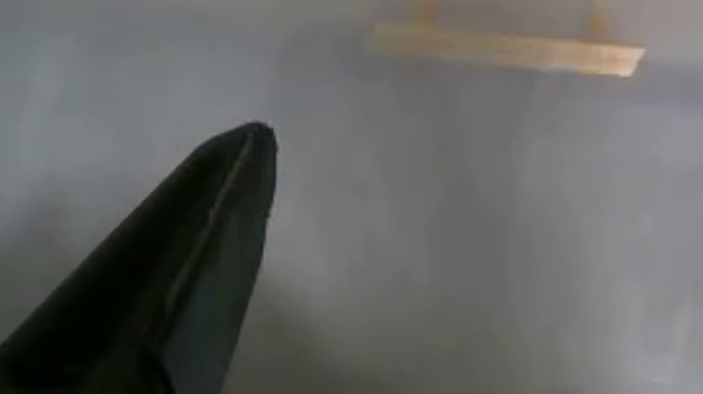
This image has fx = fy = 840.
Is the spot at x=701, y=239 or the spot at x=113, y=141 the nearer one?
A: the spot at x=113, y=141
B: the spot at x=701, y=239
B: the spot at x=701, y=239
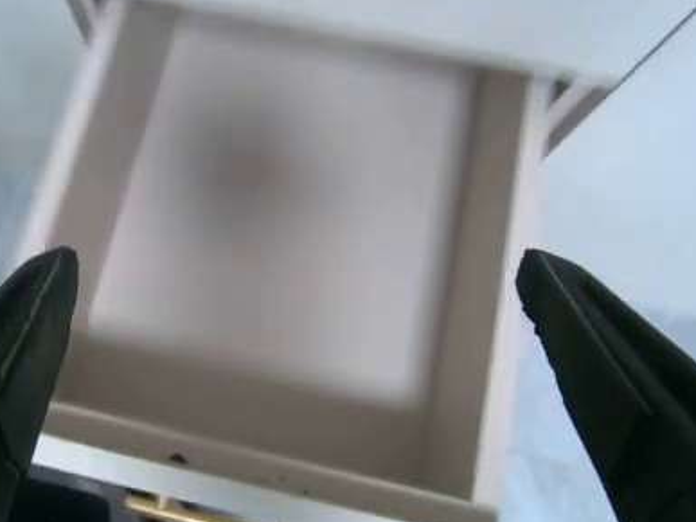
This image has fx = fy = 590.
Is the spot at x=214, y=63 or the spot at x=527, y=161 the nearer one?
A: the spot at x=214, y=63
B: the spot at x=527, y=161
B: the spot at x=527, y=161
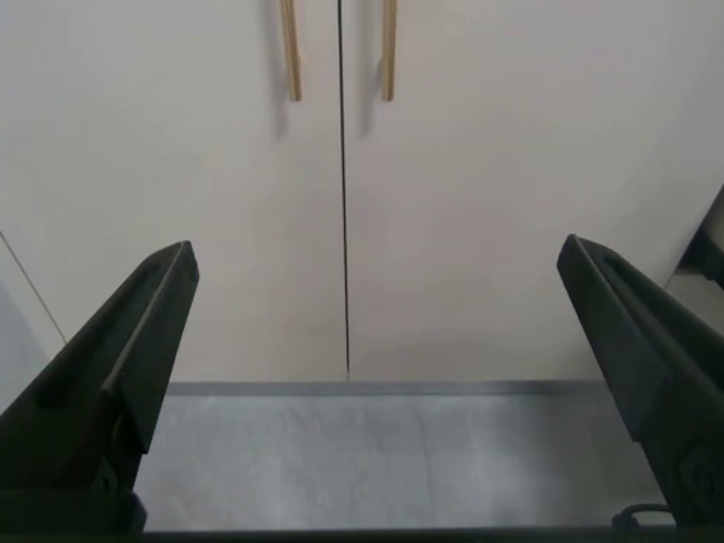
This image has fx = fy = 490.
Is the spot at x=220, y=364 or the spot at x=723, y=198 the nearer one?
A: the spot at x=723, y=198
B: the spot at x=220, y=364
A: the spot at x=723, y=198
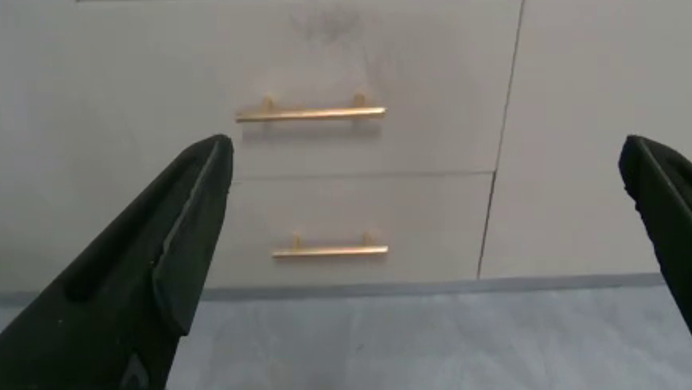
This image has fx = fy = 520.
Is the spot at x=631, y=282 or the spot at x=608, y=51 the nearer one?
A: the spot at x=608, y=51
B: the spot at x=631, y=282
A: the spot at x=608, y=51
